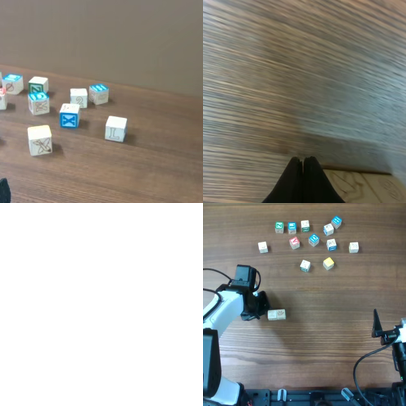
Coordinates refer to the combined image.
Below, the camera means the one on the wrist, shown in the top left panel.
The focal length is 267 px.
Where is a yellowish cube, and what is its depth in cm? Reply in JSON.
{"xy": [40, 140], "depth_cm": 37.0}
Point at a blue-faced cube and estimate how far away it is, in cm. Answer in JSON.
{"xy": [69, 117], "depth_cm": 44.4}
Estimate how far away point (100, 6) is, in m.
0.578
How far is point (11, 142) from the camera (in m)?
0.396
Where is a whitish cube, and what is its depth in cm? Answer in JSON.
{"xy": [117, 128], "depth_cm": 41.9}
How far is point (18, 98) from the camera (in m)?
0.518
